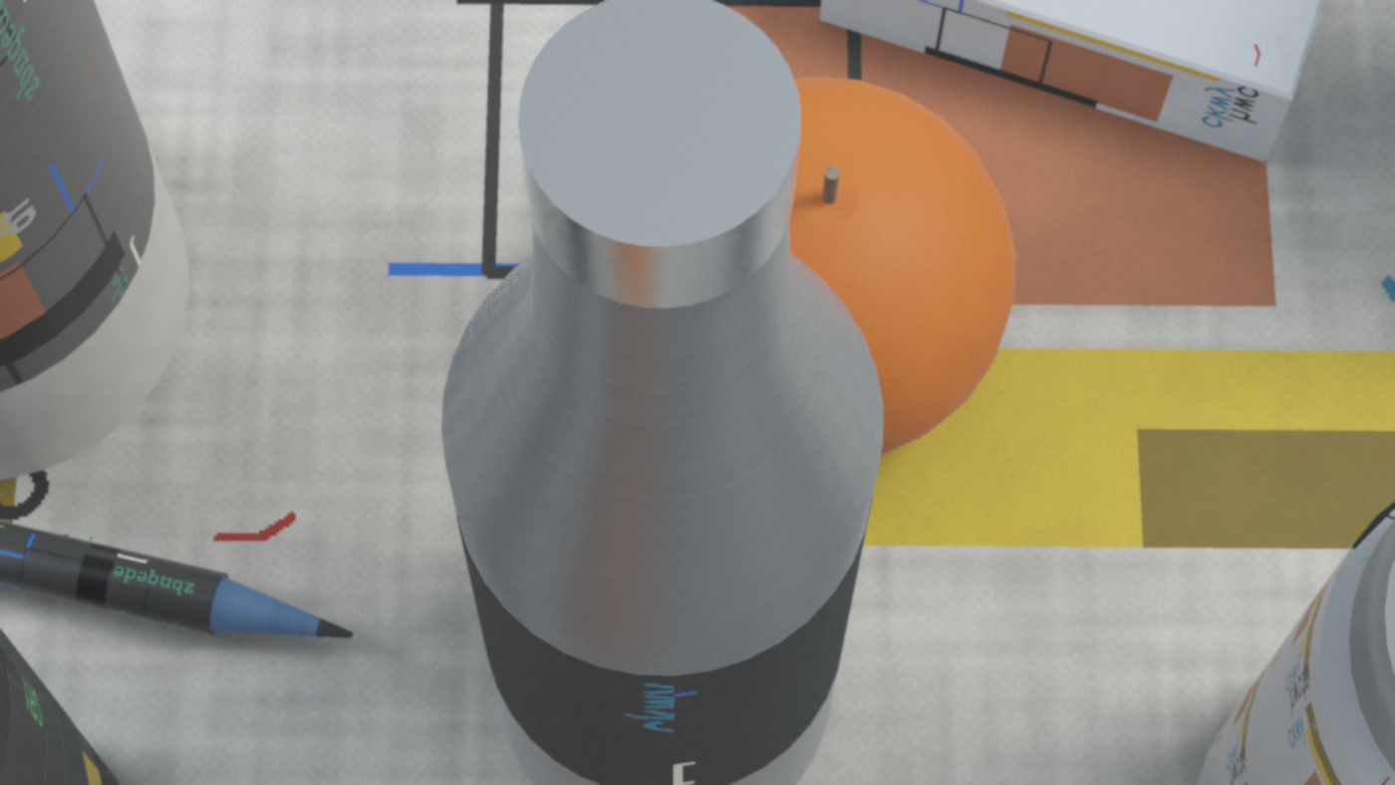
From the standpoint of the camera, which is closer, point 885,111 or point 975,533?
point 885,111

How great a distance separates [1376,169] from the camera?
1.855 feet

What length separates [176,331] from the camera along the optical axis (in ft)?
1.799

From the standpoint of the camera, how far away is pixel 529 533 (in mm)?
383

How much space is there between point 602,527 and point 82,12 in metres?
0.138

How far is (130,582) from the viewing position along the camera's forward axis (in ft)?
1.715

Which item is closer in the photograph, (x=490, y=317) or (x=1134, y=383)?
(x=490, y=317)

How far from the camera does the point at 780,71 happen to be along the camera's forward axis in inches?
12.38

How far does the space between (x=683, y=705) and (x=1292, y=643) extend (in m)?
0.093

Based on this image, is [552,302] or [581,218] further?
[552,302]

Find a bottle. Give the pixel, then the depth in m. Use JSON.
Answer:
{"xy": [662, 418], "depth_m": 0.354}

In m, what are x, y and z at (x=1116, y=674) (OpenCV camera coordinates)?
(0.075, 0.051, 0.530)

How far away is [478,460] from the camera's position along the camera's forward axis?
38.5 centimetres

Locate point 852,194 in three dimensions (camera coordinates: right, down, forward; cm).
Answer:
(2.6, -3.3, 49.3)

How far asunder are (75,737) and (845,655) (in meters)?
0.141

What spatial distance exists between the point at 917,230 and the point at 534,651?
4.49 inches

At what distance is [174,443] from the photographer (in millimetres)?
544

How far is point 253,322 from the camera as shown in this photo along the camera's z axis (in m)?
0.553
